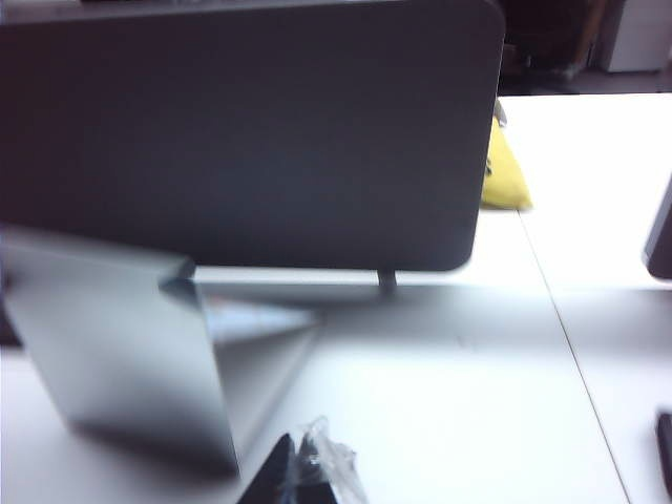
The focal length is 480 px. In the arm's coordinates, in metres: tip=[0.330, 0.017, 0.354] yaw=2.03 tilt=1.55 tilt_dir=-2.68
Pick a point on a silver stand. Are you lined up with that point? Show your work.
Silver stand: pixel (127, 347)
Going straight down, the gripper lands: below the image
Error right in the image ~ -0.170 m
Error up in the image ~ 0.200 m
Image right, in the arm's axes = (cos(yaw), sin(yaw)) = (cos(2.03), sin(2.03)) = (-0.443, 0.896)
Image up, in the arm's axes = (-sin(yaw), cos(yaw)) = (-0.896, -0.443)
Move = error right * image right + error up * image up = -0.170 * (-0.443, 0.896) + 0.200 * (-0.896, -0.443) = (-0.104, -0.241) m
New position = tip + move = (0.330, 0.017) + (-0.104, -0.241) = (0.226, -0.224) m
Length of the move = sqrt((-0.104)**2 + (-0.241)**2) = 0.262 m
Lined up (within 0.02 m)? 0.262 >= 0.02, so no
